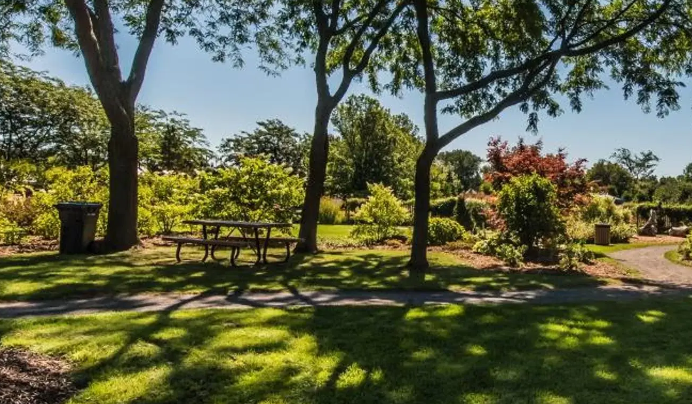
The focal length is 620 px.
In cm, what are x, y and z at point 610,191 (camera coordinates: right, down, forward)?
(1824, -50, 3992)

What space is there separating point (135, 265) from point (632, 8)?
981 cm

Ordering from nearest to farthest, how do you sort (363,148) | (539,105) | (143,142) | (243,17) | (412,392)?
1. (412,392)
2. (539,105)
3. (243,17)
4. (143,142)
5. (363,148)

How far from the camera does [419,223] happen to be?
1179 centimetres

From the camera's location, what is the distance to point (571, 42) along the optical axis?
36.5 feet

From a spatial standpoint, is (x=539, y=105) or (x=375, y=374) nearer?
(x=375, y=374)

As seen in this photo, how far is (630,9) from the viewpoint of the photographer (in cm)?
1045

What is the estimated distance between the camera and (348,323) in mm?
7026

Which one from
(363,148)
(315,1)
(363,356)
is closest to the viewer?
(363,356)

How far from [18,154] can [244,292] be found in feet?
67.5

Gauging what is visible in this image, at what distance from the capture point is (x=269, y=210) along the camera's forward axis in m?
15.8

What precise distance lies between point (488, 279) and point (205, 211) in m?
7.65

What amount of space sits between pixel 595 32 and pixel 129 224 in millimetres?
9854

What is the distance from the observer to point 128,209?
13933 millimetres

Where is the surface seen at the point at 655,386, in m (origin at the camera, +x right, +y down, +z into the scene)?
(2.39, 1.45, 4.54)

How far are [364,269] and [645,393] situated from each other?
7.47 meters

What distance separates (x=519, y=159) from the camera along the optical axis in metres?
16.7

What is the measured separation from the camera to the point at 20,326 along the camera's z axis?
7003mm

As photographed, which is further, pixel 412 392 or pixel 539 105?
pixel 539 105

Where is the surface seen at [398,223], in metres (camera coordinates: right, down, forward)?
(1.88, 0.62, 20.31)

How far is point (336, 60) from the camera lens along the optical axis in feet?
48.7

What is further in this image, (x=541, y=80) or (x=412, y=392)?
(x=541, y=80)

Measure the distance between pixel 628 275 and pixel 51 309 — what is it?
9390mm
